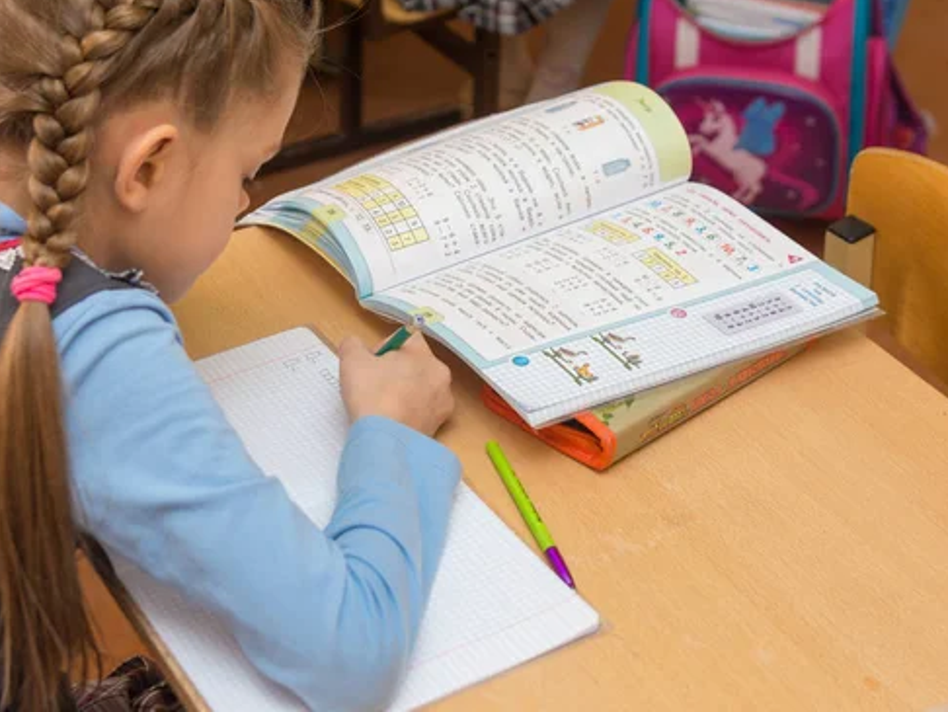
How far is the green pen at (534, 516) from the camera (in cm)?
88.2
